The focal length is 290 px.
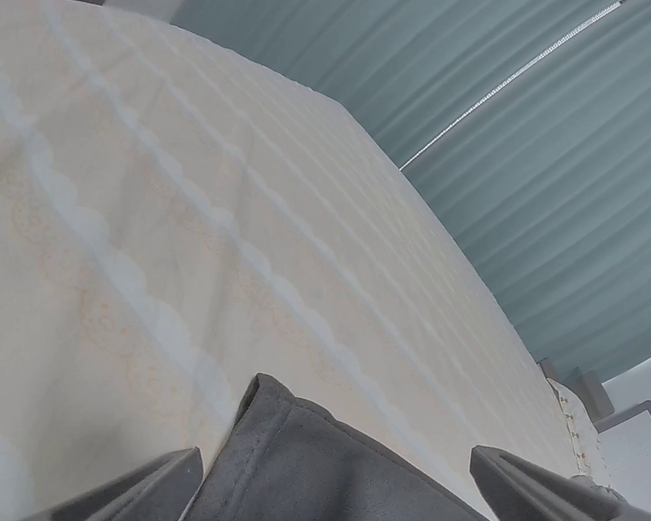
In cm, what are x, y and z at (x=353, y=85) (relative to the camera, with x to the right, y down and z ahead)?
(12.8, -85.8, 135.1)

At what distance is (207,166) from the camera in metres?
0.200

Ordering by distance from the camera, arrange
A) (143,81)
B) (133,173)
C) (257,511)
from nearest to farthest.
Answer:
(257,511)
(133,173)
(143,81)

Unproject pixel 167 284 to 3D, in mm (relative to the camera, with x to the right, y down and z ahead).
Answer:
(-70, 9, 122)

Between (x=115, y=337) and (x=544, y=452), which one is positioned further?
(x=544, y=452)

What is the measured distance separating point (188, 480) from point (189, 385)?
0.120 feet

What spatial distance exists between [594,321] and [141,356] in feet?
6.248

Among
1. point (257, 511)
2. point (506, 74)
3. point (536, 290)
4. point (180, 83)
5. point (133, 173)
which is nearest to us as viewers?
point (257, 511)

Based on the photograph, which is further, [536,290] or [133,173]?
[536,290]

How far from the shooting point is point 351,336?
194mm

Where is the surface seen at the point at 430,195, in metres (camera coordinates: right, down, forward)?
(0.495, -0.318, 1.363)

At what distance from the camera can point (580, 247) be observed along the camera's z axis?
45.57 inches

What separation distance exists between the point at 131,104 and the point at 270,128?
176mm

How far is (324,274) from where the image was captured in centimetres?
21.9

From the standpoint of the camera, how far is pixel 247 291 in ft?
0.507

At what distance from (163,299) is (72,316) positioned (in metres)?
0.038

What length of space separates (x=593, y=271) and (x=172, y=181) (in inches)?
68.41

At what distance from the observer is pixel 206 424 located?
94 mm

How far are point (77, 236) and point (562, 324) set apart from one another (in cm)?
183.6

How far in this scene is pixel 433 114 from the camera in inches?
49.77

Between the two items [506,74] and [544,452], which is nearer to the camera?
[544,452]

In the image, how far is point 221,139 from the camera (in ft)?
0.791

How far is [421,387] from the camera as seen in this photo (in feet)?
0.715
